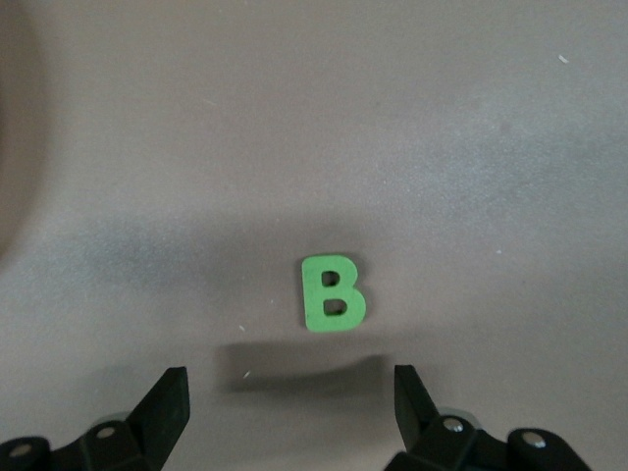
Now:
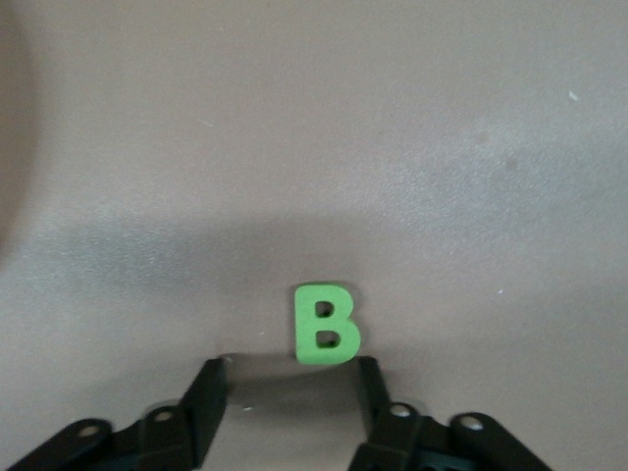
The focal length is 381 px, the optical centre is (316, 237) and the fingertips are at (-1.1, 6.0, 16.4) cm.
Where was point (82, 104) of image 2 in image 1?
[90, 90]
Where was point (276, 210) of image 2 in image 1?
[280, 183]
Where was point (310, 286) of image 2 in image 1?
[316, 257]
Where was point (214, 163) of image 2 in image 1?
[219, 140]
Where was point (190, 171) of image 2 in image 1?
[196, 150]
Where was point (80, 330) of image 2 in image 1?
[82, 323]
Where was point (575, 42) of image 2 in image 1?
[563, 6]
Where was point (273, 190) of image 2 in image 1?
[276, 164]
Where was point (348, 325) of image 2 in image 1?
[354, 293]
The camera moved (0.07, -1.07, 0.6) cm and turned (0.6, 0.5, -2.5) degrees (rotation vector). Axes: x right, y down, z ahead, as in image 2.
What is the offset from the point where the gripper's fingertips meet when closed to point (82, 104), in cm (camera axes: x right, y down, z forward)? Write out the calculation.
In image 1: (90, 90)
Lens distortion: small
Corrected for the turn = (90, 90) rotated by (-0.6, -0.5, 2.5) degrees = (93, 84)
Disparity in y = 84 − 104 = -20 px
Pixels from centre = 84 − 237 = -153 px
Depth = (focal length × move down − pixels from centre × move ahead) ÷ disparity = (381 × (-1.07) − (-153) × 0.6) ÷ (-20) = (-407.67 − (-91.8)) ÷ (-20) = -315.87 ÷ (-20) = 15.8 cm
Right of the camera = (x − centre x) × depth ÷ focal length = (82 − 316) × 15.8 ÷ 381 = -9.7 cm
Down from the camera = (y − centre y) × depth ÷ focal length = (104 − 237) × 15.8 ÷ 381 = -5.5 cm
From the fingertips = (right, down, depth) − fingertips = (-9.7, -5.5, 15.8) − (-1.1, 6.0, 16.4) = (-8.6, -11.5, -0.6) cm
Is that point where the fingertips would close? no
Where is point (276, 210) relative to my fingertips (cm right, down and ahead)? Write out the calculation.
In image 1: (280, 183)
Lens distortion: small
Corrected for the turn = (280, 183) rotated by (-0.6, -0.5, 2.5) degrees = (279, 185)
Disparity in y = 185 − 210 = -25 px
Pixels from centre = 185 − 237 = -52 px
Depth = (focal length × move down − pixels from centre × move ahead) ÷ disparity = (381 × (-1.07) − (-52) × 0.6) ÷ (-25) = (-407.67 − (-31.2)) ÷ (-25) = -376.47 ÷ (-25) = 15.1 cm
Right of the camera = (x − centre x) × depth ÷ focal length = (276 − 316) × 15.1 ÷ 381 = -1.6 cm
Down from the camera = (y − centre y) × depth ÷ focal length = (210 − 237) × 15.1 ÷ 381 = -1.1 cm
From the fingertips = (right, down, depth) − fingertips = (-1.6, -1.1, 15.1) − (-1.1, 6.0, 16.4) = (-0.5, -7.1, -1.3) cm
Is that point where the fingertips would close? no
